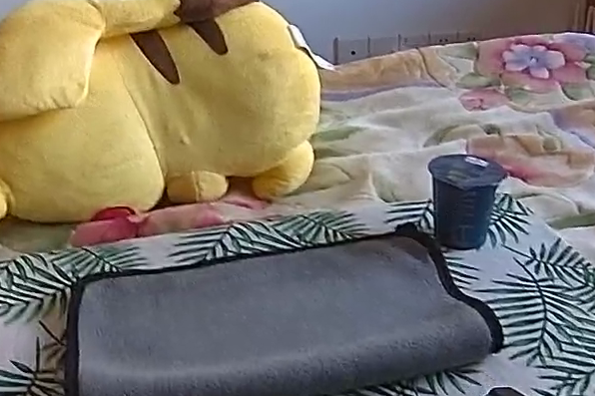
Operator: Does a band rising from the image's bottom edge touch the dark blue cup before it touches the yellow plush toy?
Robot: yes
Operator: Trimming the picture strip by strip from its top, does the dark blue cup survive longer than the yellow plush toy?
Robot: yes
Operator: If the gripper were lined up over the dark blue cup but meant to reach the yellow plush toy, which way should it shift in the image, right or left?
Robot: left
Operator: A guess about which side of the dark blue cup the yellow plush toy is on turned out correct. Which side was guessed, right or left?
Robot: left
